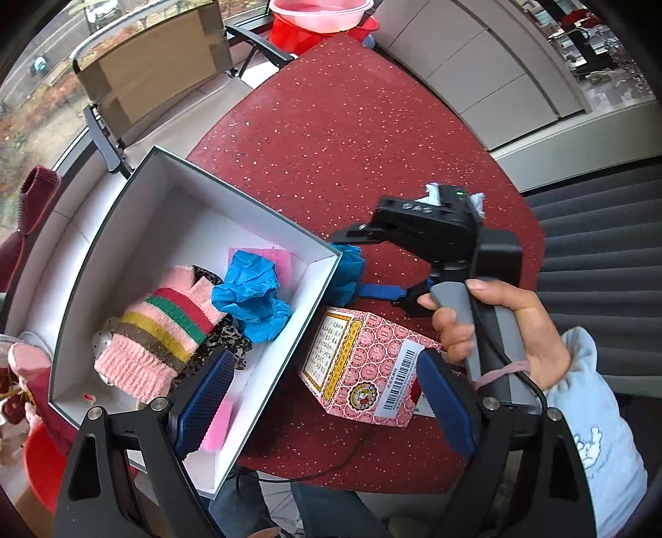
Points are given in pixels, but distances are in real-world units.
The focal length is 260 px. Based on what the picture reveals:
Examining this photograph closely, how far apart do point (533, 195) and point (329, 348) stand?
159.7 centimetres

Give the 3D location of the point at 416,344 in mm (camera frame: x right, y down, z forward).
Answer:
(68, 45, 178)

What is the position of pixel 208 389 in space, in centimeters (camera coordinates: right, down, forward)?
(-4.6, 4.1, 8.6)

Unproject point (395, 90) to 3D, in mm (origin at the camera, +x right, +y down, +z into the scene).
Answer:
(133, -368, 370)

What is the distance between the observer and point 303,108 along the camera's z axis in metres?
0.309

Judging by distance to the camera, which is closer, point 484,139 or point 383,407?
point 383,407

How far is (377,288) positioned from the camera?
261mm

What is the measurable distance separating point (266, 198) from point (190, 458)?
0.328m

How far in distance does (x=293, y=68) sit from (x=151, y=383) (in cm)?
46.9

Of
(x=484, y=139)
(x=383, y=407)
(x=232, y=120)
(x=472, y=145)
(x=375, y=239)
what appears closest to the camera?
(x=383, y=407)

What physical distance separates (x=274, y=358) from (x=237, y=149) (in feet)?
0.830

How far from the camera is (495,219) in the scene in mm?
442

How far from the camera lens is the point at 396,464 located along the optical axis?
1.122 feet

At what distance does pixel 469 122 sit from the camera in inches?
43.46

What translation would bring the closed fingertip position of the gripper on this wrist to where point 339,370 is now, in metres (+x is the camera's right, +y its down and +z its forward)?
(0.010, 0.025, 0.038)

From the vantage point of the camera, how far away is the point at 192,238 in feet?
0.848

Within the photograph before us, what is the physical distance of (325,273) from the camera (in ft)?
0.740

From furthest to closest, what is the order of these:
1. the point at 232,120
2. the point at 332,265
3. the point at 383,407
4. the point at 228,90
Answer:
the point at 228,90 > the point at 232,120 > the point at 332,265 > the point at 383,407

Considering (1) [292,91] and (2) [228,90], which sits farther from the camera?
(2) [228,90]

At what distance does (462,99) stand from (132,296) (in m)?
1.628

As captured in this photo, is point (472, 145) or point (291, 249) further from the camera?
point (472, 145)

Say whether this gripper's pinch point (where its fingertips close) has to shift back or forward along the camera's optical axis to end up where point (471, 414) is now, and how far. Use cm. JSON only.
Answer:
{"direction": "back", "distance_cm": 6.6}

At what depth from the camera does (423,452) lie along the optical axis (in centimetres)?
36.2

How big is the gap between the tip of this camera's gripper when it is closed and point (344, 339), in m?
0.054

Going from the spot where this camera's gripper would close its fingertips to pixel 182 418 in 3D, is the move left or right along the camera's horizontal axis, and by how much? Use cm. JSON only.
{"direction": "left", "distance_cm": 4.7}

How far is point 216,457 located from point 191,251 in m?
0.245

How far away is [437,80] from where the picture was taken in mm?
984
